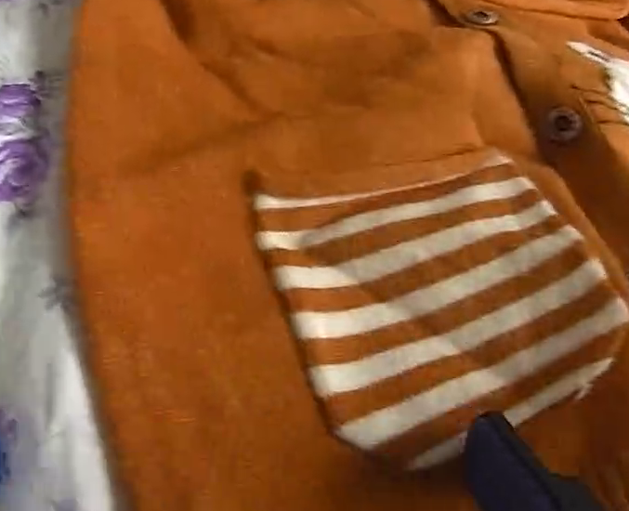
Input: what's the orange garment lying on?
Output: a white cloth with purple flowers
Input: What's the camera depth reading for the orange knitted cardigan at column 331, row 171? Reply in plain English.
Output: It's roughly 147mm from the lens.
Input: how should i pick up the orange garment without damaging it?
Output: gently pinch a fold of the fabric and lift it slowly so the knit doesn't snag or stretch.
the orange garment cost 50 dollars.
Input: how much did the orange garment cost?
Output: 50 dollars
Input: Which sits in front relative to the camera, the spot at pixel column 608, row 173 or the spot at pixel column 387, row 431? Reply in plain English.
Output: The spot at pixel column 387, row 431 is closer to the camera.
Input: depth check: the spot at pixel column 203, row 170 vs the spot at pixel column 446, row 67, which is farther
Reply in plain English.
Output: The spot at pixel column 446, row 67 is deeper.
Input: How far off is the spot at pixel column 459, row 373 from whoever took this picture? Reply in plain English.
Output: It's 120mm away.
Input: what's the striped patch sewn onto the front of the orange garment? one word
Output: pocket
